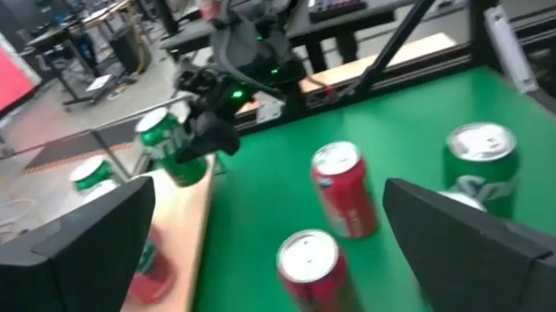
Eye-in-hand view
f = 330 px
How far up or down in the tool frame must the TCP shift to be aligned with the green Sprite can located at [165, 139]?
11.0 cm down.

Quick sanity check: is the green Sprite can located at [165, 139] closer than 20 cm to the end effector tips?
No.

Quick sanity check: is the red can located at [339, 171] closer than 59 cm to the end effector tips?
Yes.

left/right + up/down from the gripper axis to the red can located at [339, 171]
10.0 cm right; 10.8 cm down.

